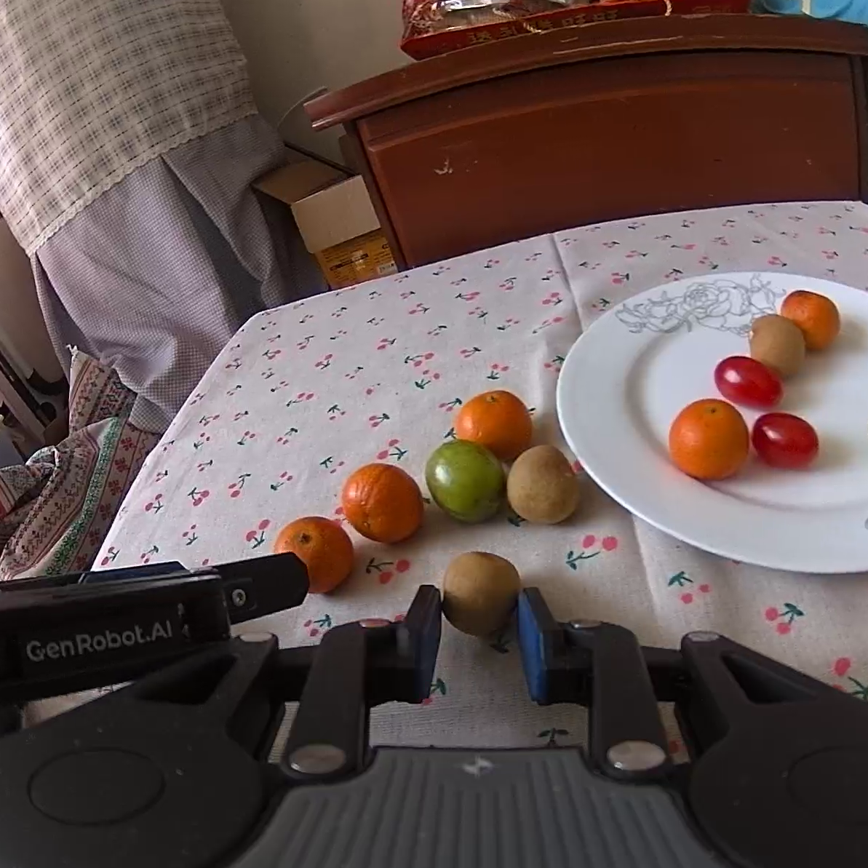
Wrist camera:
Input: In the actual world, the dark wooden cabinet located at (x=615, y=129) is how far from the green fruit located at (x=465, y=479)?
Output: 0.336 m
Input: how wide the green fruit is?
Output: 0.031 m
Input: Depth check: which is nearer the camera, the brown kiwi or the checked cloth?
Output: the brown kiwi
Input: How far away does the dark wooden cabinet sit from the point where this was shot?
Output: 0.356 m
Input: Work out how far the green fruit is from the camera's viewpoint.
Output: 0.199 m
